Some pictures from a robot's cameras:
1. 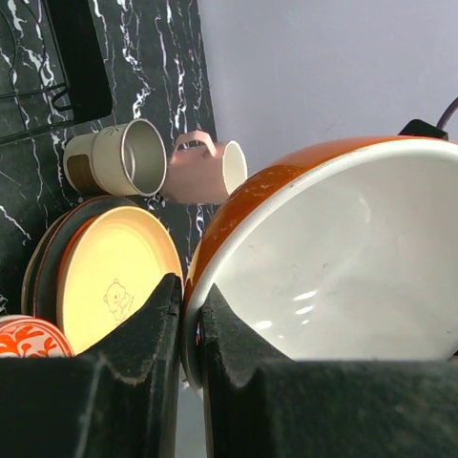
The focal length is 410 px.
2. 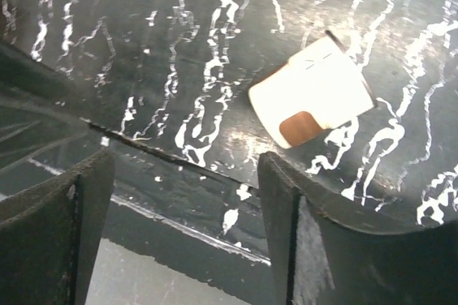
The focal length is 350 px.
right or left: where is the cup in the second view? Right.
